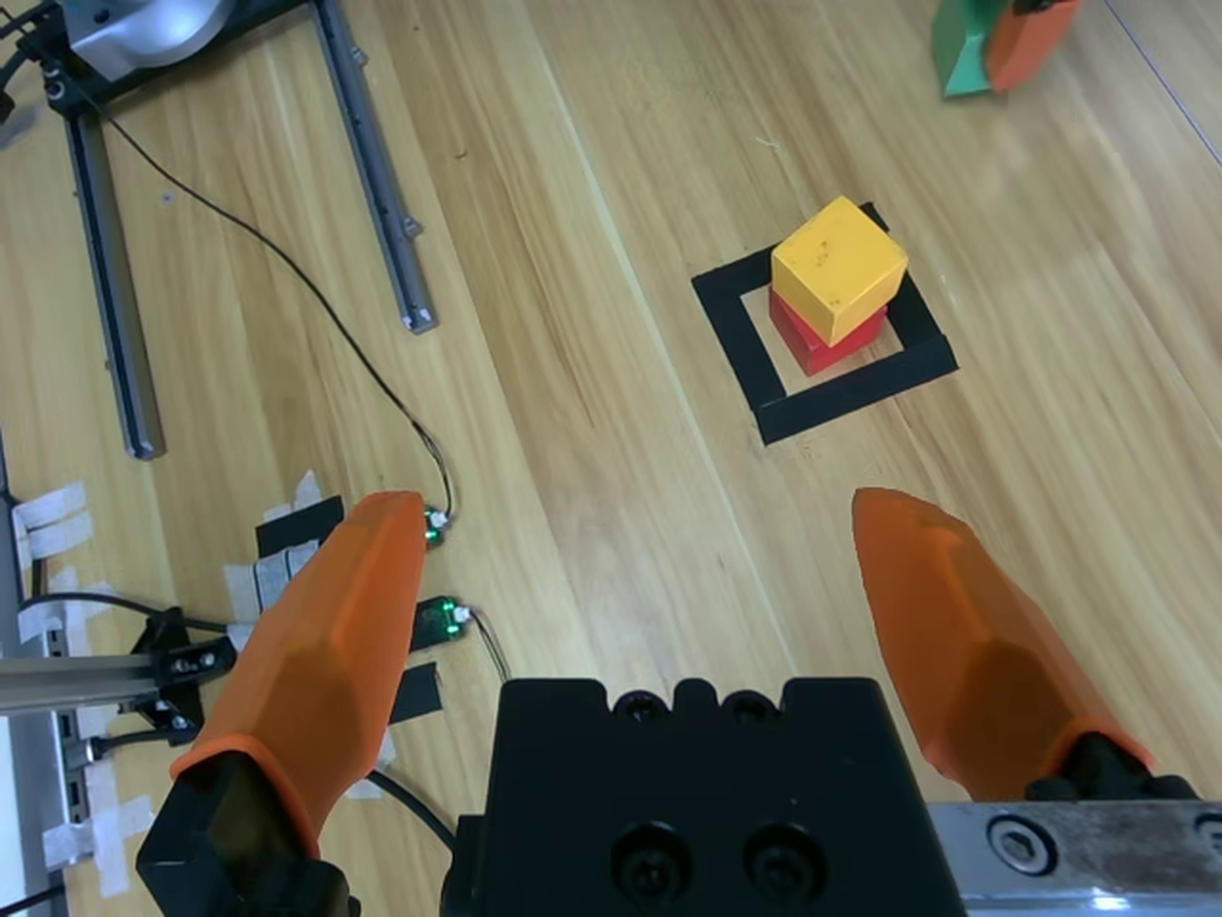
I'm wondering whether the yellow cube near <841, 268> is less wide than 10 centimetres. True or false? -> True
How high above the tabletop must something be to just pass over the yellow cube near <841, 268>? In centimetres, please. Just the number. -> 8.1
